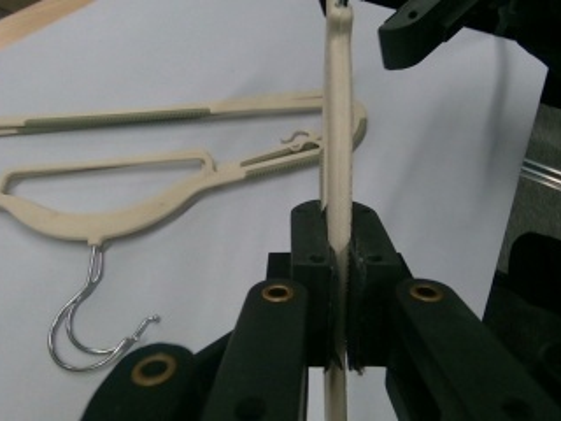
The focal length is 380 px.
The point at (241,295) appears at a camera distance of 9.3 in.
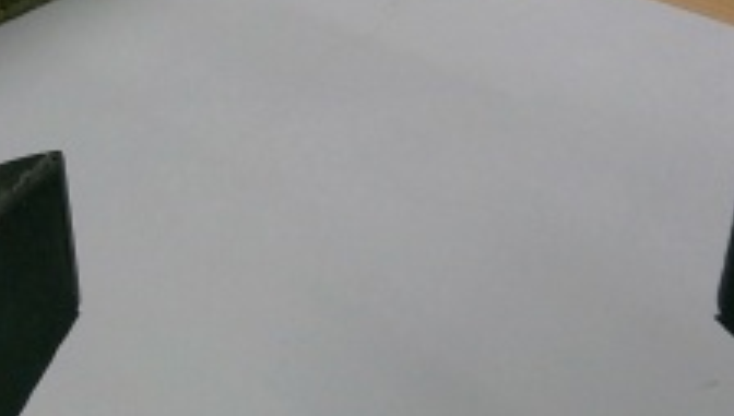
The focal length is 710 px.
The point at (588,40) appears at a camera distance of 15.2 in.
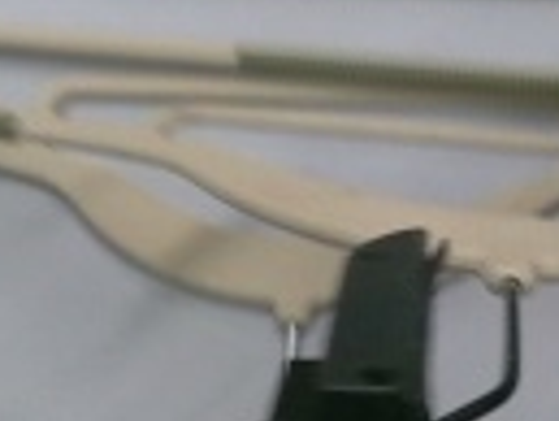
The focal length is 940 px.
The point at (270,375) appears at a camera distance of 8.7 in.
